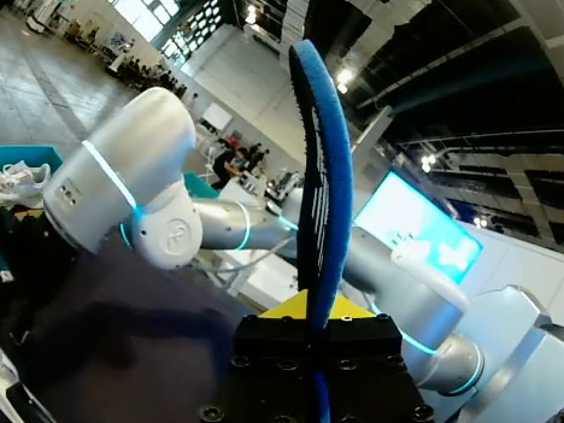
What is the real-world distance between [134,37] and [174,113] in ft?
29.211

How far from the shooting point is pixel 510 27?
2.028 m

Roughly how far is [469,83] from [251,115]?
20.619 ft

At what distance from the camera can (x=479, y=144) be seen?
4933 millimetres

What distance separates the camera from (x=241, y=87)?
7691 millimetres

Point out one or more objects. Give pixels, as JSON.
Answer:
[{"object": "insole", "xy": [323, 163]}]

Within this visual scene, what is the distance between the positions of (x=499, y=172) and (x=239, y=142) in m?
7.609

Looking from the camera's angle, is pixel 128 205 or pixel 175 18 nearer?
pixel 128 205

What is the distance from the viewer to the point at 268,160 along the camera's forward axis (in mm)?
7486

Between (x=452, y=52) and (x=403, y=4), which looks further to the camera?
(x=452, y=52)

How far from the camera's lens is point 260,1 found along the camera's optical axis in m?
6.125

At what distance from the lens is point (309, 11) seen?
206.35 inches

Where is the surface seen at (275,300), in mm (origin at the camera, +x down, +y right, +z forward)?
(985, -94, 2711)

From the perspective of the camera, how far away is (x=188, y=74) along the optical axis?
768.9cm

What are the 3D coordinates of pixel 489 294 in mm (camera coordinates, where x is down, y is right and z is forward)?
(195, 438, 396)

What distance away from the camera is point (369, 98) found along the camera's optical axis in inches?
282.32

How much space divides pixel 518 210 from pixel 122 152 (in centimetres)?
872.2

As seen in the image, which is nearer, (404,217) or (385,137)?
(404,217)
